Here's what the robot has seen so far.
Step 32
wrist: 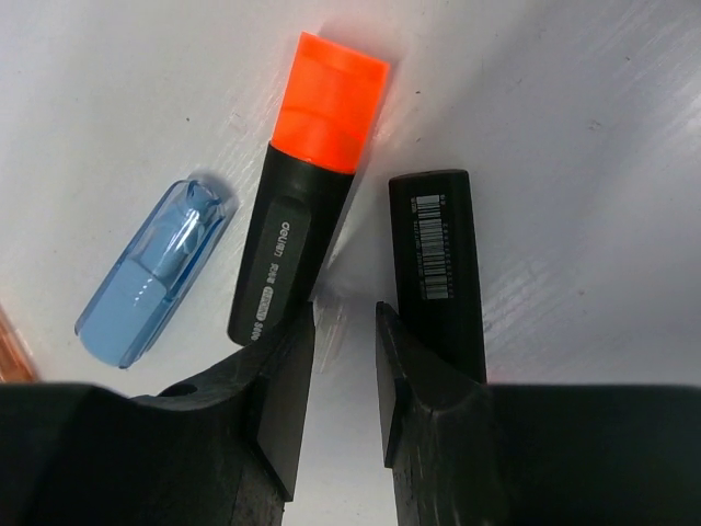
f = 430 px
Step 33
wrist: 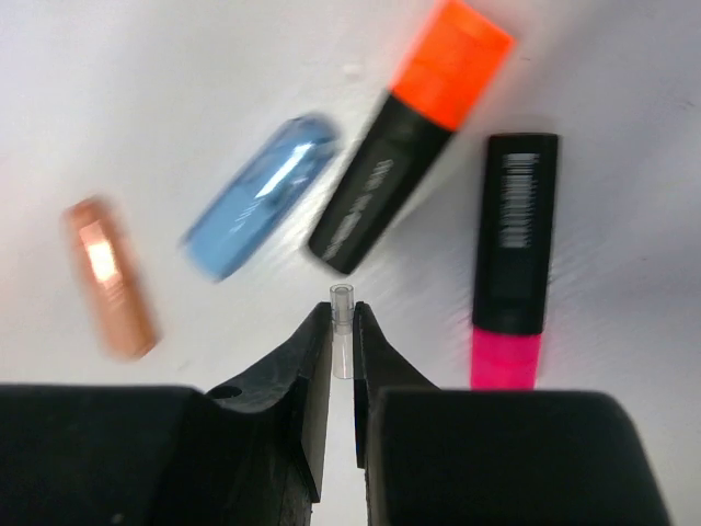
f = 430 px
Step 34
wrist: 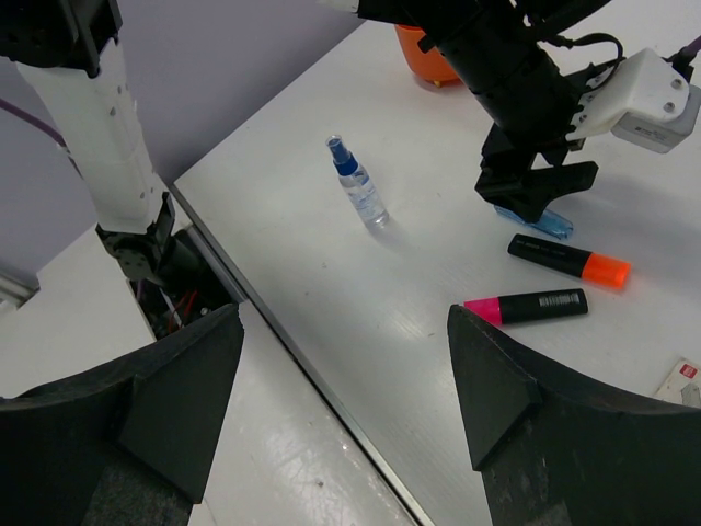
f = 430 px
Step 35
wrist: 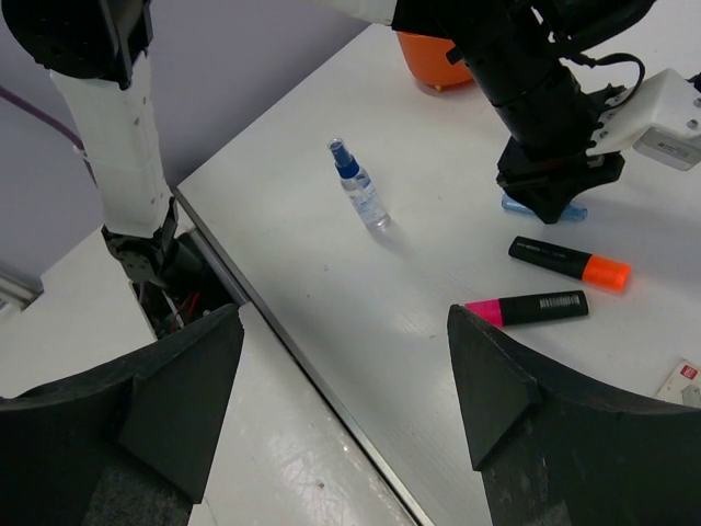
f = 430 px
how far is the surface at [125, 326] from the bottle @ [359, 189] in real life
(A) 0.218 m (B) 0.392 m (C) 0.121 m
(B)

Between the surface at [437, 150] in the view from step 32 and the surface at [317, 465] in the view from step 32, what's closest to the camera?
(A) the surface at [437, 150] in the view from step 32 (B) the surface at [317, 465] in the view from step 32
(A)

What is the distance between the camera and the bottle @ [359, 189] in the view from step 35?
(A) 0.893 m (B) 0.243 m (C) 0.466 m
(C)

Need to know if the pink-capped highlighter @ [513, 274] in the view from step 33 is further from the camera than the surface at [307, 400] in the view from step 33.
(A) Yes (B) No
(A)

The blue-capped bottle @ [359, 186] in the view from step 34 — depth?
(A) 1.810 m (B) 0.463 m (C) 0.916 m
(B)

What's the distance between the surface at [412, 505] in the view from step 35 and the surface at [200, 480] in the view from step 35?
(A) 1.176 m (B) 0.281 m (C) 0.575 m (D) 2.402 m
(B)

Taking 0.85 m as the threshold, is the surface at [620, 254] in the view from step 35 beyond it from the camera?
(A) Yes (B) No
(B)

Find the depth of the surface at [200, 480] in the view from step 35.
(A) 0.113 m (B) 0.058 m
(A)

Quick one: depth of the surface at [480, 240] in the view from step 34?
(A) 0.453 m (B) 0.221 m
(A)

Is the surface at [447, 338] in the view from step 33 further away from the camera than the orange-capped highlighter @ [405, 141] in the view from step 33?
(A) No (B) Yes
(B)

